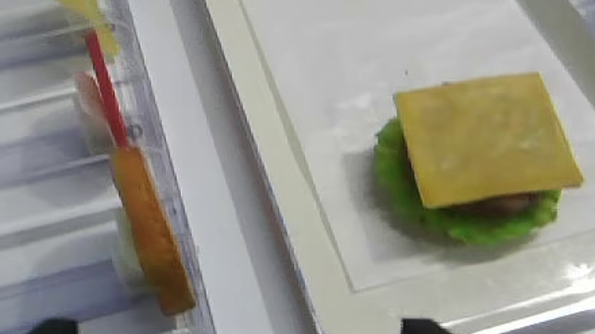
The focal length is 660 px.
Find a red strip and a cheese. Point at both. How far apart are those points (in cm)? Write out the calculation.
Red strip: pixel (105, 85), depth ≈ 40.9 cm
Cheese: pixel (486, 136), depth ≈ 39.2 cm
Offset in the image plane ≈ 23.1 cm
Depth offset = 40.9 - 39.2 = 1.7 cm
Total distance = √(offset in the image plane² + depth offset²) = √(23.1² + 1.7²) = 23.2 cm
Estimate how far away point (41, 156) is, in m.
0.460
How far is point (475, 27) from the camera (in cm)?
49.9
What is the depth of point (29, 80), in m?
0.497
